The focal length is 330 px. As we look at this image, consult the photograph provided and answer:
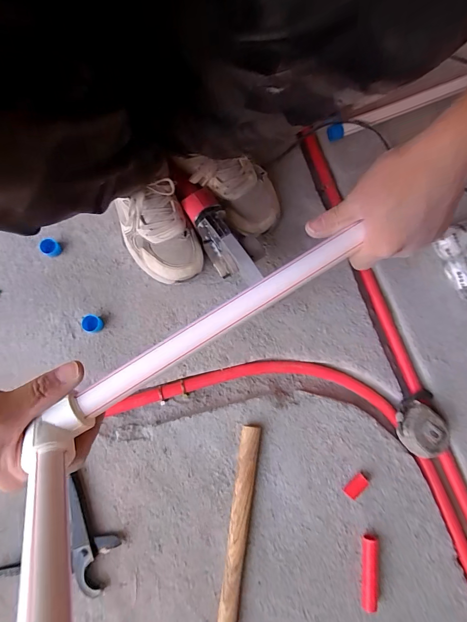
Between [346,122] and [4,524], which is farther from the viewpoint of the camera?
[346,122]

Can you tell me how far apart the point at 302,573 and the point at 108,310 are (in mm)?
494

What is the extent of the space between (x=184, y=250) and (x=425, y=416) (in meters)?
0.443

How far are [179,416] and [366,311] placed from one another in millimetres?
360

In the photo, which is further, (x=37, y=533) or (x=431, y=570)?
(x=431, y=570)

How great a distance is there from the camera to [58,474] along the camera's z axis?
0.756 ft

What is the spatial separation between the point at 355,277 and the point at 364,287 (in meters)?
0.024

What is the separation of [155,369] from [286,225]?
0.397 meters

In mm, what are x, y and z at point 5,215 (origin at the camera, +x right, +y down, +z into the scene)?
(-139, -58, 199)

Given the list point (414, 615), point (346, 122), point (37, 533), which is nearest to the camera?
point (37, 533)

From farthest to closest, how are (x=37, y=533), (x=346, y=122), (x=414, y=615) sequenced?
1. (x=346, y=122)
2. (x=414, y=615)
3. (x=37, y=533)

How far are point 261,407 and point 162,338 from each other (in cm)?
19.6

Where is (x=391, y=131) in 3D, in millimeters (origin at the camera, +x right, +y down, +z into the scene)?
(286, -326, 592)

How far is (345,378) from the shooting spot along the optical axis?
0.543 meters

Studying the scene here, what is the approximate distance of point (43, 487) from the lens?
8.67 inches

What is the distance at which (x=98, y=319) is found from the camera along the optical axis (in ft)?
1.773

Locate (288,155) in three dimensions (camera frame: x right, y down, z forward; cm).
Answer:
(10.4, -29.1, 61.3)

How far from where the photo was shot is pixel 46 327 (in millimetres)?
546

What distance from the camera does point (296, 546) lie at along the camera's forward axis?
47.5 centimetres

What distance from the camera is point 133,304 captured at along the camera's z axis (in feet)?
1.826

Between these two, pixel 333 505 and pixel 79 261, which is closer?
pixel 333 505

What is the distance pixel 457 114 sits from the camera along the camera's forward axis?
251 mm

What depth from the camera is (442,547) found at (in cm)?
47.2
